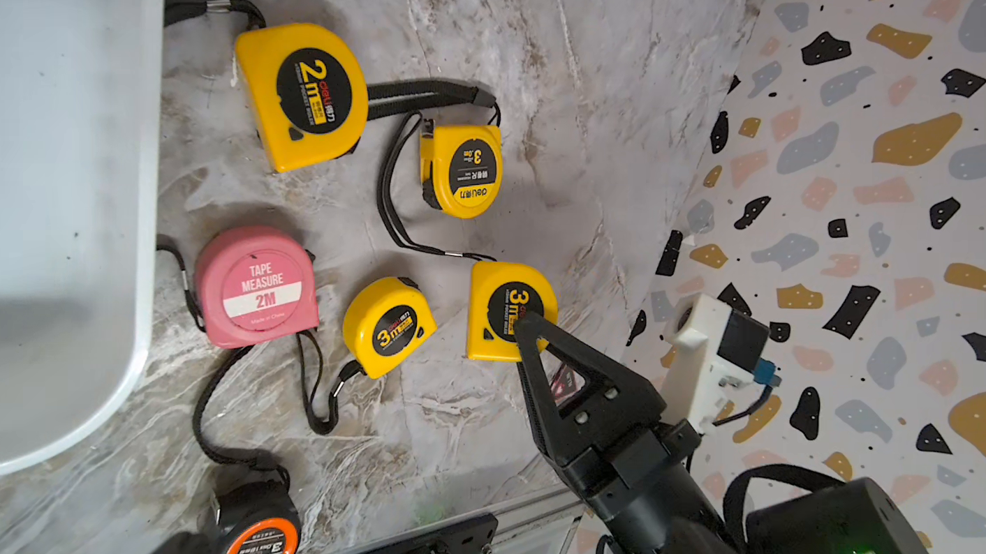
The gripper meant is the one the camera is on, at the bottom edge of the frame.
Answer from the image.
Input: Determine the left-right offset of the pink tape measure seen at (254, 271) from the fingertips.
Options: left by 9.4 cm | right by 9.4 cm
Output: left by 9.4 cm
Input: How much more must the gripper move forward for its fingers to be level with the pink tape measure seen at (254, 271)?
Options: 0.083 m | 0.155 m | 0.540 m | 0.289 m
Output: 0.155 m
